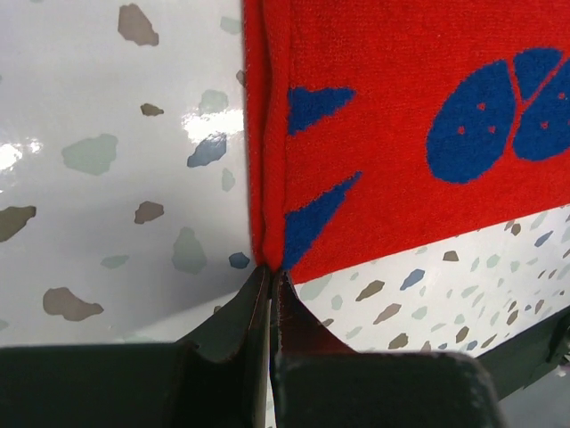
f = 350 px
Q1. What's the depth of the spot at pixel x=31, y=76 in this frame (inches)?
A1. 3.4

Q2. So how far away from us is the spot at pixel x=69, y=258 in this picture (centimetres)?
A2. 11.2

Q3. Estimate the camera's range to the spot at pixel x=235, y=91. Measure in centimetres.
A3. 11.1

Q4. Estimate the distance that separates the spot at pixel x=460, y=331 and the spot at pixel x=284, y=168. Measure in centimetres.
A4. 22.9

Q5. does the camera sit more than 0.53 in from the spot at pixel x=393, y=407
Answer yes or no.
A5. yes

